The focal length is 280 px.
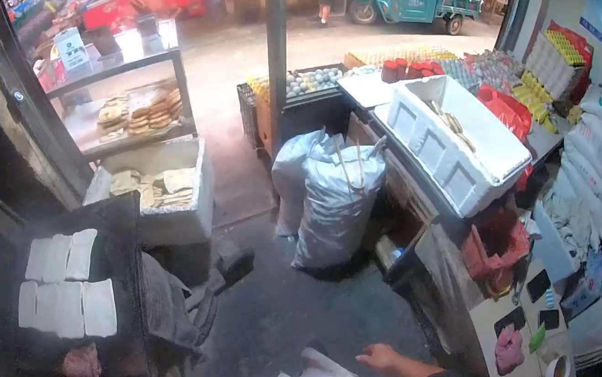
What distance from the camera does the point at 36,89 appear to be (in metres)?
0.639

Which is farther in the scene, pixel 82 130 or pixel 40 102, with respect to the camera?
pixel 82 130

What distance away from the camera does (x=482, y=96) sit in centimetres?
94.7

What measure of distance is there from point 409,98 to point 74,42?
4.360 feet

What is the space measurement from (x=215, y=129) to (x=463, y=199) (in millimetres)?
1768

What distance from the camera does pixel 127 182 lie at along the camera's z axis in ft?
3.828

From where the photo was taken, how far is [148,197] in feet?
3.816

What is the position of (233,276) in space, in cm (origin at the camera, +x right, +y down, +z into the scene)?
(-32.7, 44.0, 133.3)

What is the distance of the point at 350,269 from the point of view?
146.7cm

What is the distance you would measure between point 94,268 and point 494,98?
1.568 metres

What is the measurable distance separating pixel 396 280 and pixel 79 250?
1.401m

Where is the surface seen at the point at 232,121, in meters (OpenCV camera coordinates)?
(-0.533, -0.534, 2.148)

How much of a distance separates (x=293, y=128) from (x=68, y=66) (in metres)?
1.074

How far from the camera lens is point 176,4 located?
2778mm

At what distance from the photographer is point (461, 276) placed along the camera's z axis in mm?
834

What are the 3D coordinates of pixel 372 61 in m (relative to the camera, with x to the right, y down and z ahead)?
(0.533, -0.885, 1.813)

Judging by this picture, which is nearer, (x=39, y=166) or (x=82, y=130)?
(x=39, y=166)

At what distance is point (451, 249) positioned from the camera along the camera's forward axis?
34.63 inches

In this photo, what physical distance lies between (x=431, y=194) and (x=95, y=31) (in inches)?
57.10

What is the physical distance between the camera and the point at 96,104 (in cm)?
114.9
